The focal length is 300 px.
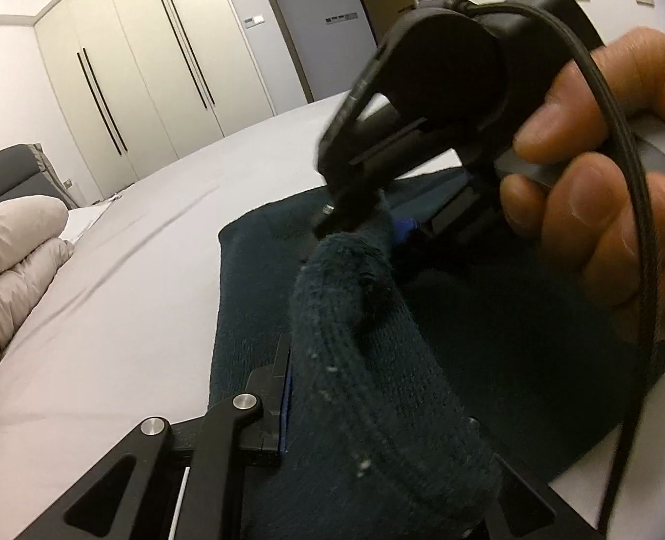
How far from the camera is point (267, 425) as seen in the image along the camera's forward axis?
0.244 feet

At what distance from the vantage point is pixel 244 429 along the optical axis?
73mm

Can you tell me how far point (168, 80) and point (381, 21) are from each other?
1.89m

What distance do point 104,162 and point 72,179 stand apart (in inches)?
12.37

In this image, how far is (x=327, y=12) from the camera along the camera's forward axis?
98.06 inches

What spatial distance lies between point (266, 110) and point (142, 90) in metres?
0.98

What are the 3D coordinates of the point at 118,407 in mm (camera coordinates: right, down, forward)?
(-217, 144, 230)

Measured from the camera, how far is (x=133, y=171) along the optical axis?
6.232ft

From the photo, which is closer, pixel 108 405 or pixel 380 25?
pixel 108 405

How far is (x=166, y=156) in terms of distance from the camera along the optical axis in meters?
1.91

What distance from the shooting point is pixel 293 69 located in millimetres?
2231

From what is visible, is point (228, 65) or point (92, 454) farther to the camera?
point (228, 65)

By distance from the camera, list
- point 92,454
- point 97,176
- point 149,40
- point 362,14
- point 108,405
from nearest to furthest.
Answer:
point 92,454
point 108,405
point 149,40
point 97,176
point 362,14

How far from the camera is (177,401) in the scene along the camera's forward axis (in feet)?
0.72

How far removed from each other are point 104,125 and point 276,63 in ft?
5.07

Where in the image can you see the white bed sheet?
[123,293]

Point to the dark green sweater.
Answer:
(538, 342)

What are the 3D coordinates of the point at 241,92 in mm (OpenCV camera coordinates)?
(-627, -1257, 1802)

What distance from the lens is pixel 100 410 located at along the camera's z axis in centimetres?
23.0
